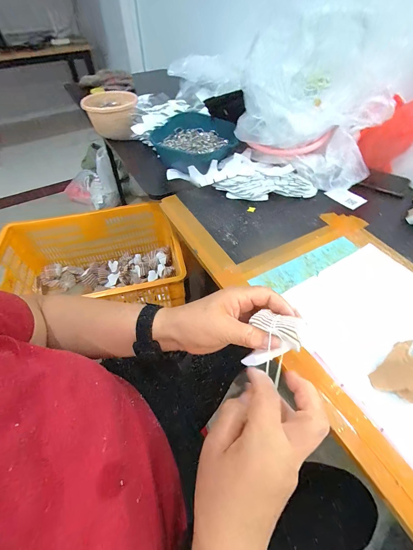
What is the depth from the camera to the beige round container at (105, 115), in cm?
81.3
